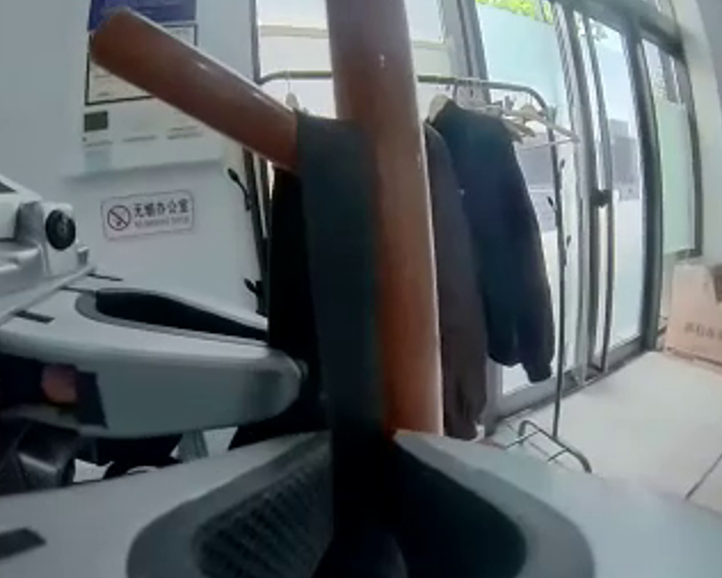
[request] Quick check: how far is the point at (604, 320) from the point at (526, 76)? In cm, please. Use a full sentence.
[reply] The point at (526, 76) lies at a distance from the point at (604, 320) of about 150 cm.
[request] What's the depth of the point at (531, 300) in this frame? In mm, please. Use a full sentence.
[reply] Seen from the camera, the point at (531, 300) lies at a depth of 767 mm.
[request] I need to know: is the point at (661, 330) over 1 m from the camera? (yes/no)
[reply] yes
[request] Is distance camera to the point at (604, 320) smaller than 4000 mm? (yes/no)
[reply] yes
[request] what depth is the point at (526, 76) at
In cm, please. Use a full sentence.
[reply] Seen from the camera, the point at (526, 76) lies at a depth of 149 cm.
